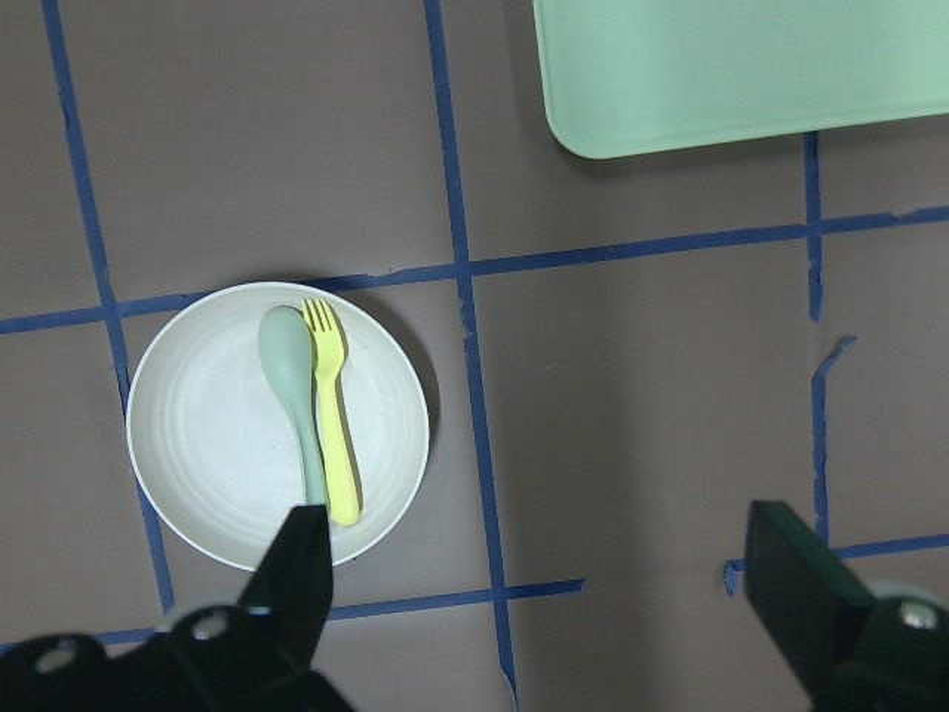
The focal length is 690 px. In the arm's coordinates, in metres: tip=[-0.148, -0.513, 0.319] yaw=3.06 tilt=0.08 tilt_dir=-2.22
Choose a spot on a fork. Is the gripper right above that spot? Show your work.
Fork: at (321, 319)
Spot straight below the gripper: (494, 344)
Gap right in the picture ≈ -0.114 m
Gap up in the picture ≈ 0.021 m
Picture right, in the arm's axes = (cos(yaw), sin(yaw)) = (cos(3.06), sin(3.06)) = (-0.997, 0.082)
Picture up, in the arm's axes = (-sin(yaw), cos(yaw)) = (-0.082, -0.997)
Move = gap right × picture right + gap up × picture up = -0.114 × (-0.997, 0.082) + 0.021 × (-0.082, -0.997) = (0.112, -0.030) m
New position = tip + move = (-0.148, -0.513) + (0.112, -0.030) = (-0.036, -0.543) m
Distance to move = √(0.112² + (-0.030)²) = 0.116 m
Lined up (within 0.02 m)? 0.116 ≥ 0.02, so no
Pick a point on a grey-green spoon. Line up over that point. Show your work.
Grey-green spoon: at (285, 341)
Spot straight below the gripper: (494, 344)
Gap right in the picture ≈ -0.137 m
Gap up in the picture ≈ 0.007 m
Picture right, in the arm's axes = (cos(yaw), sin(yaw)) = (cos(3.06), sin(3.06)) = (-0.997, 0.082)
Picture up, in the arm's axes = (-sin(yaw), cos(yaw)) = (-0.082, -0.997)
Move = gap right × picture right + gap up × picture up = -0.137 × (-0.997, 0.082) + 0.007 × (-0.082, -0.997) = (0.136, -0.018) m
New position = tip + move = (-0.148, -0.513) + (0.136, -0.018) = (-0.012, -0.531) m
Distance to move = √(0.136² + (-0.018)²) = 0.137 m
Lined up before moving (within 0.02 m)? 0.137 ≥ 0.02, so no
